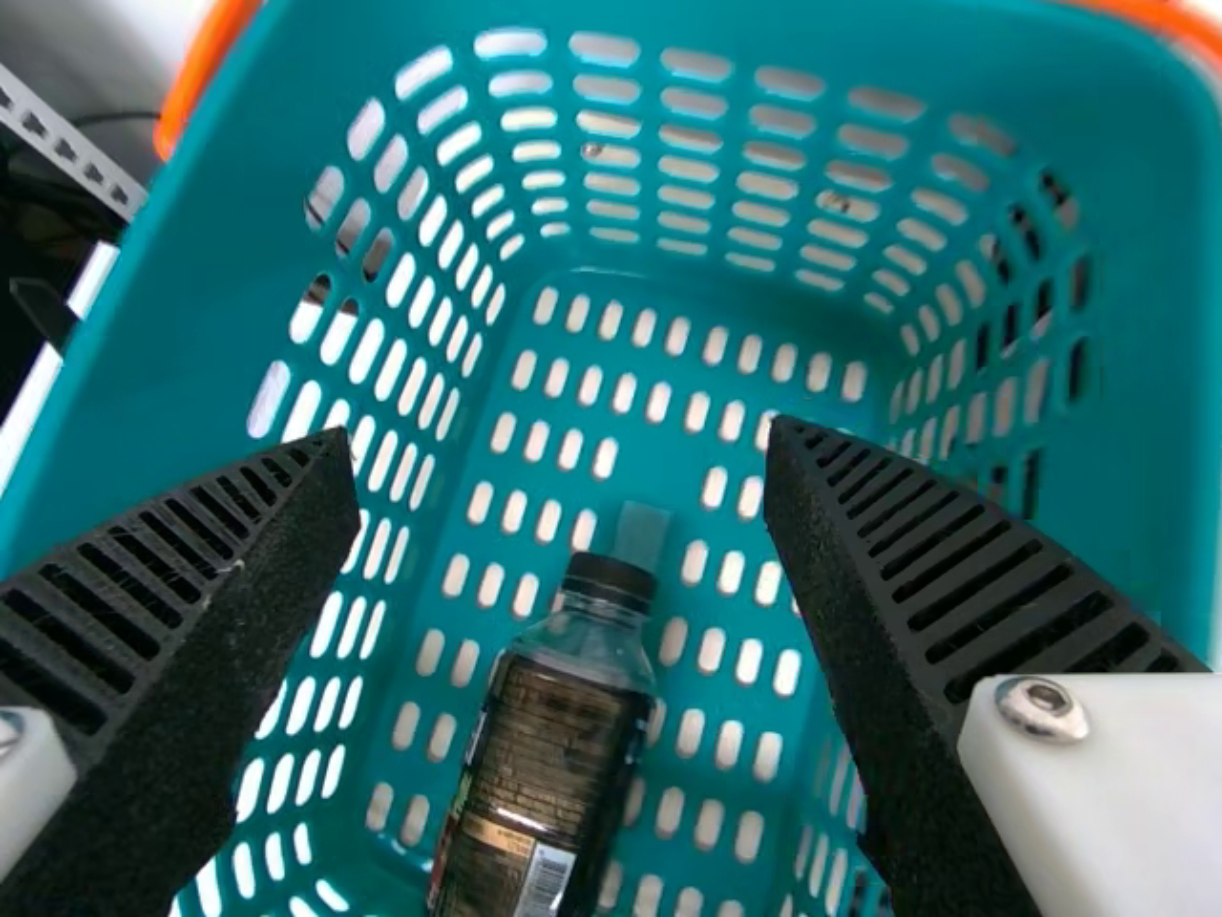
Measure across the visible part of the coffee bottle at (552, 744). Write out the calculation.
Real size ≈ 6.4 cm
Edges: (478, 722), (635, 769)
Size in pixels = √((635 - 478)² + (769 - 722)²) = 164 px
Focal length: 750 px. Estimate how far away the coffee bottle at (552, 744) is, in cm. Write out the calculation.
Distance = focal length · real size / size in pixels = 750 · 6.4 / 164 = 29.3 cm
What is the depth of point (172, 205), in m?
0.187
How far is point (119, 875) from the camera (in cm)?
7.3
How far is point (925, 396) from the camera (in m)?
0.329
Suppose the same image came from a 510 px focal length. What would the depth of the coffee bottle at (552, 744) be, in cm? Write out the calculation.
Distance = focal length · real size / size in pixels = 510 · 6.4 / 164 = 19.9 cm
